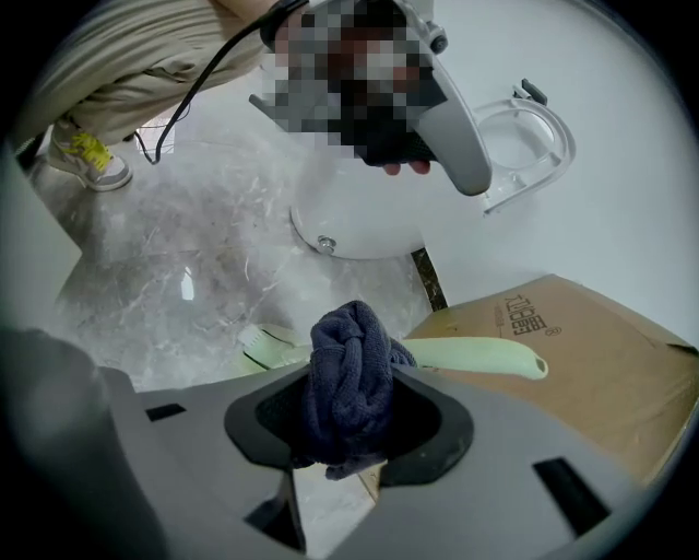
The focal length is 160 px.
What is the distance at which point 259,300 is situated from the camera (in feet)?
1.087

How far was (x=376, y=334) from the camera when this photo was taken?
10.2cm

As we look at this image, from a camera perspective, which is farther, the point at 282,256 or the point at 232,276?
the point at 282,256

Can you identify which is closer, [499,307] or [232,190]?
[232,190]

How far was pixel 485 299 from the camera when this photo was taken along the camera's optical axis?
627 millimetres

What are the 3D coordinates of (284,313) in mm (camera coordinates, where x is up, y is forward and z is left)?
(-73, 360, 151)

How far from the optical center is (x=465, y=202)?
36.1 centimetres

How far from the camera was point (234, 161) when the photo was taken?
381 mm

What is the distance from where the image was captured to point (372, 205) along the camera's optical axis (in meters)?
0.323

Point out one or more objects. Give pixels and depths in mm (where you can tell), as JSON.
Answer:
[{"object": "bunched dark blue cloth", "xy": [350, 377], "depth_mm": 86}, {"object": "brush handle", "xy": [481, 356]}]

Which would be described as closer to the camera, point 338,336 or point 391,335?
point 338,336

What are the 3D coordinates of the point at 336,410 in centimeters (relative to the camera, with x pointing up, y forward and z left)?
(-7.0, 7.5, 0.7)

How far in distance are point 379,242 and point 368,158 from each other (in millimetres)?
370

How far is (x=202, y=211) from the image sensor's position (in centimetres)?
29.2

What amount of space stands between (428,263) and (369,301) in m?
0.524

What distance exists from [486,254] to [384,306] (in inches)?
22.49

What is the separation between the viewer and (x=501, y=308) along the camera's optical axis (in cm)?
41.6

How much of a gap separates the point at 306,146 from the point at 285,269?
0.676m
